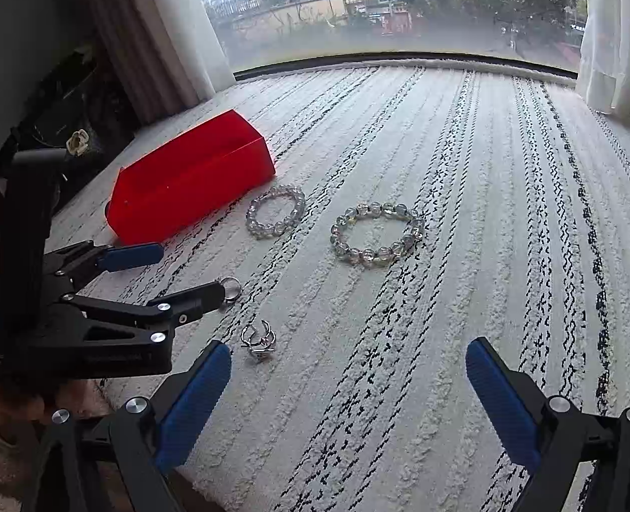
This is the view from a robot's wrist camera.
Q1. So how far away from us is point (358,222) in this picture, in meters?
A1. 0.265 meters

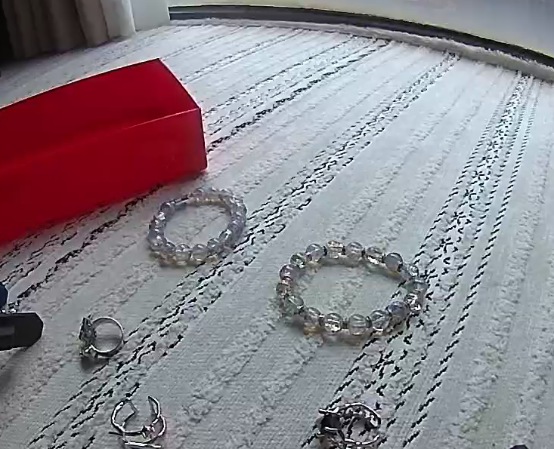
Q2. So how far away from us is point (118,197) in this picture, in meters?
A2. 0.325 meters

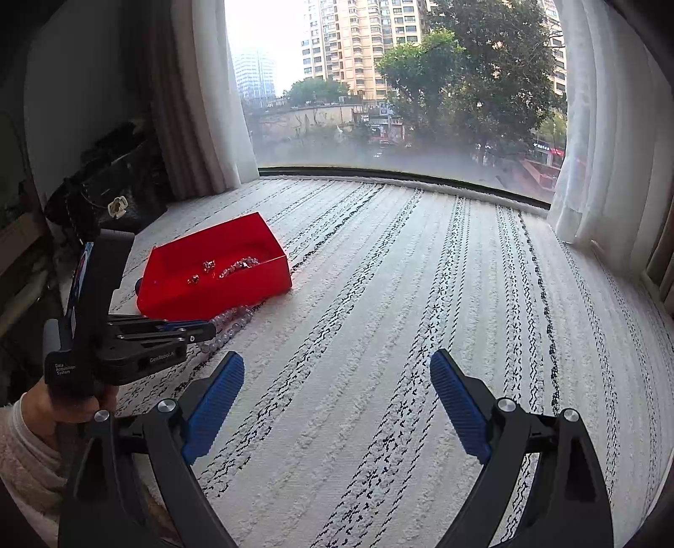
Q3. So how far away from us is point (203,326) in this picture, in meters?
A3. 0.234 meters

